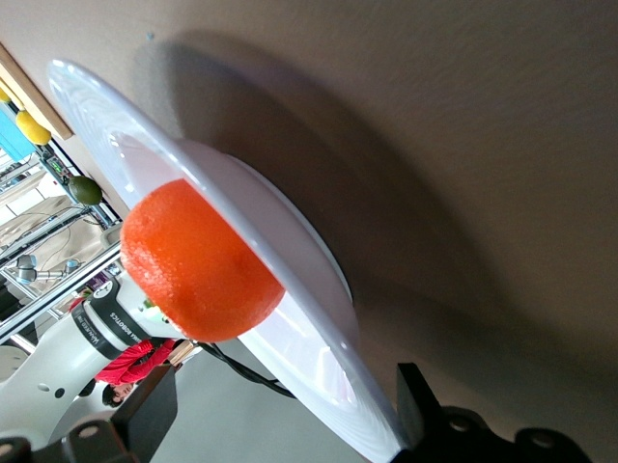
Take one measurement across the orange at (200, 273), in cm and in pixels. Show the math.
True span: about 6.7 cm
Endpoints: (137, 204), (250, 328)
Apparent span = sqrt((250 - 137)^2 + (328 - 204)^2) = 168 px
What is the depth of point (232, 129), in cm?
14.5
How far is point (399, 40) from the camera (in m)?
0.070
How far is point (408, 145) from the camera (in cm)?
8.5
